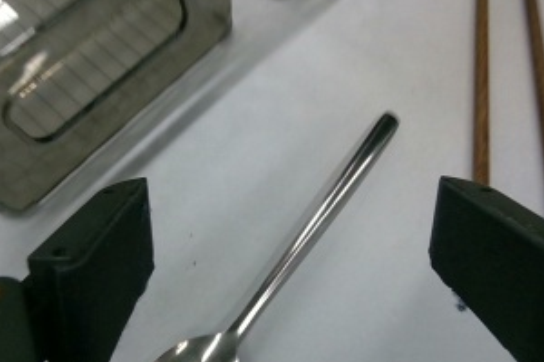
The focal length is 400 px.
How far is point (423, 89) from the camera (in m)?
0.209
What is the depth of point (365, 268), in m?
0.174
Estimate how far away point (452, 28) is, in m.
0.224
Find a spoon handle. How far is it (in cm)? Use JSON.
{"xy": [356, 171], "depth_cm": 19.0}
